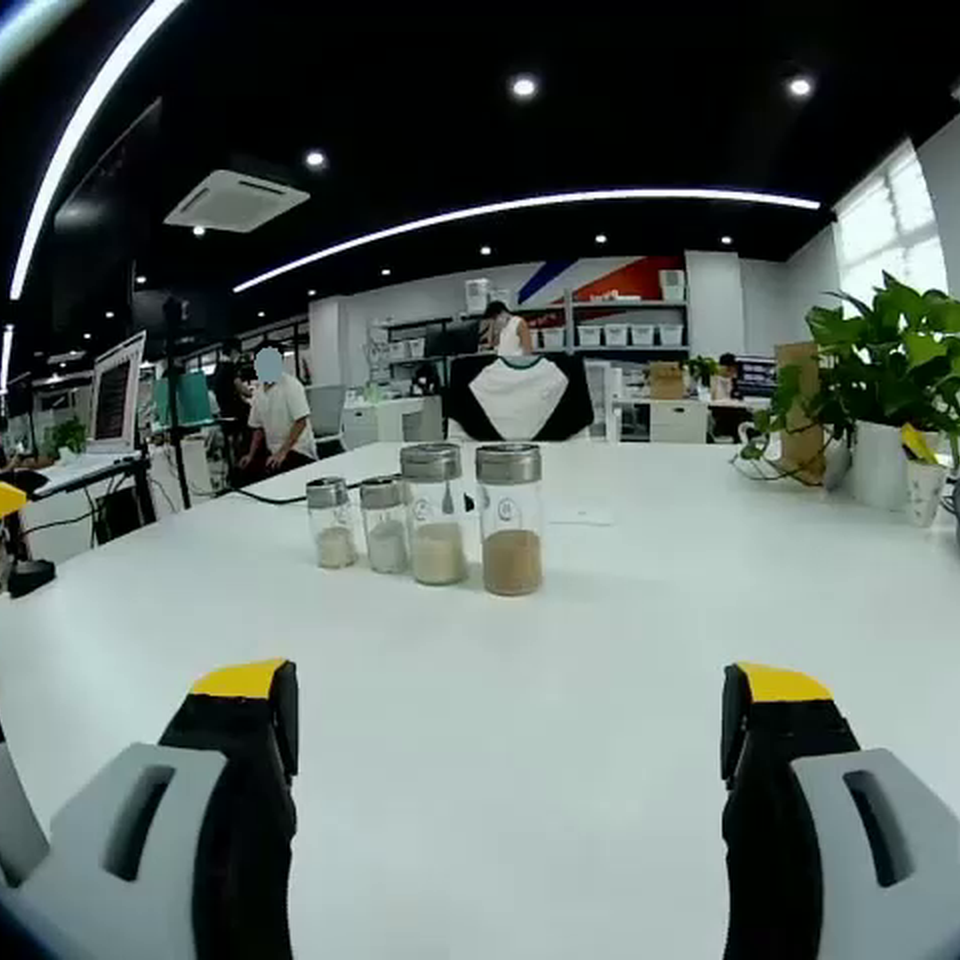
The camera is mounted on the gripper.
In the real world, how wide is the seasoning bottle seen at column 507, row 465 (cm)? 4.9 centimetres
